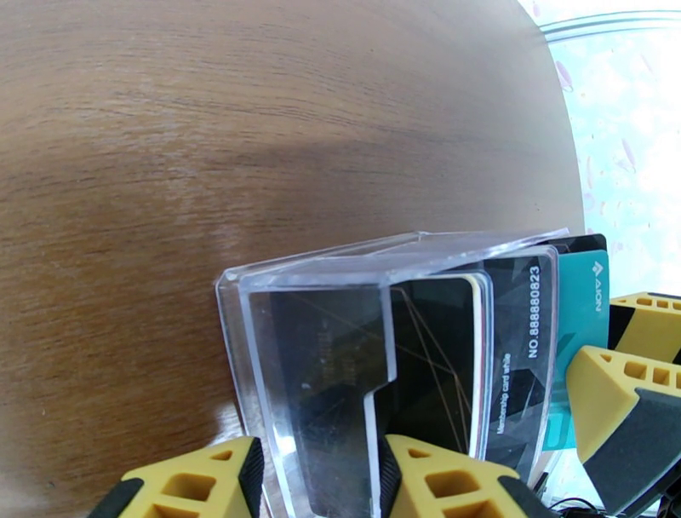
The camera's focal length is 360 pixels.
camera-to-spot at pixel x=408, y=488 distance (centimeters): 6.1
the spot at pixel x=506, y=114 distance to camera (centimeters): 22.5
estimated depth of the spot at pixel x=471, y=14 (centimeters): 20.4
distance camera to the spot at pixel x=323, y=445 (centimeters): 8.8
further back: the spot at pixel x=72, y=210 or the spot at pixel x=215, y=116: spot at pixel x=215, y=116
